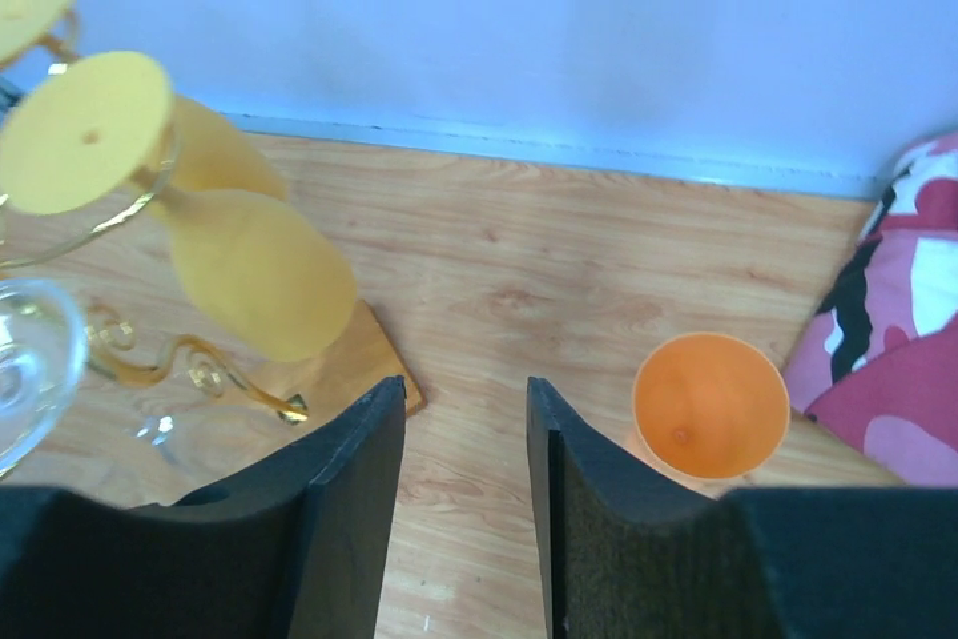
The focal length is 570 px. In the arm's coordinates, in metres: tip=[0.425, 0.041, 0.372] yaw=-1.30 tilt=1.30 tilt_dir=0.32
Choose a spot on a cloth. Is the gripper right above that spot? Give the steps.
Cloth: at (917, 372)
Spot straight below the gripper: (547, 516)
Offset right in the image: about 0.268 m
Offset up in the image: about 0.087 m
Image right, in the arm's axes = (cos(yaw), sin(yaw)) = (cos(-1.30), sin(-1.30)) = (0.267, -0.964)
Image up, in the arm's axes = (-sin(yaw), cos(yaw)) = (0.964, 0.267)
Move = offset right * image right + offset up * image up = 0.268 * (0.267, -0.964) + 0.087 * (0.964, 0.267) = (0.155, -0.235) m
New position = tip + move = (0.425, 0.041) + (0.155, -0.235) = (0.580, -0.194) m
Distance to move = sqrt(0.155^2 + (-0.235)^2) = 0.282 m
Lined up (within 0.02 m)? 0.282 >= 0.02, so no
